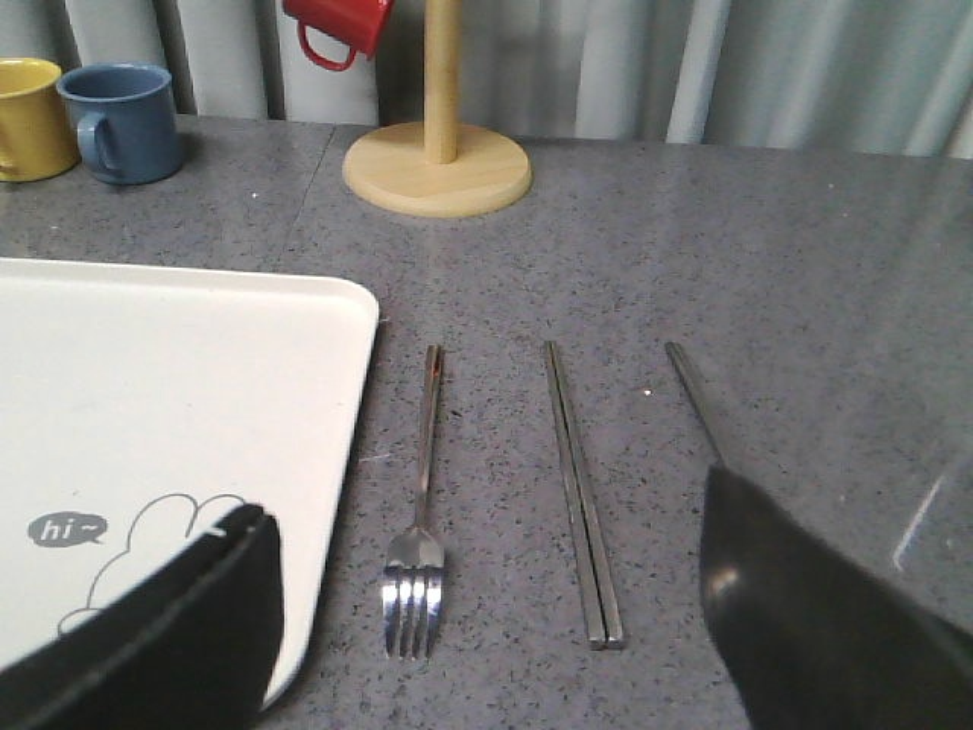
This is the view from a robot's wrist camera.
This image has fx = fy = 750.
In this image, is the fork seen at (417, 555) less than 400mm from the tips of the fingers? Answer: Yep.
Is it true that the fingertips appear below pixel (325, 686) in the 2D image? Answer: Nope.
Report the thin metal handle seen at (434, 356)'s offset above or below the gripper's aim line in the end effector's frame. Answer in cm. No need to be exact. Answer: The up/down move of the end effector in its own frame that lines it up with the thin metal handle seen at (434, 356) is 8cm down.
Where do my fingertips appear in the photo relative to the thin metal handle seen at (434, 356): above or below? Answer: The fingertips appear below the thin metal handle seen at (434, 356) in the photo.
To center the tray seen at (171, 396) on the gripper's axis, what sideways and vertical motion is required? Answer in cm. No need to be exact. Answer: In the gripper's frame, pointing the fingers straight at the tray seen at (171, 396) calls for a shift of 16cm to the left and 9cm down.
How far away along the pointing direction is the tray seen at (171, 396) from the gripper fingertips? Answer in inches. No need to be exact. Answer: Roughly 10in ahead of the tips.
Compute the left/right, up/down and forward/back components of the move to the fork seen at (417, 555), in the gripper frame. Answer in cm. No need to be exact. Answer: Using the gripper's own axes, the move from the fingertips to the fork seen at (417, 555) is 3cm to the left, 12cm down and 16cm forward.
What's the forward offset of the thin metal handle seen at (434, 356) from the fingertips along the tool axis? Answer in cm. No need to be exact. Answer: That'd be 29cm.
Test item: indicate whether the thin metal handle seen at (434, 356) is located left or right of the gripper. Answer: For the thin metal handle seen at (434, 356), it's left.
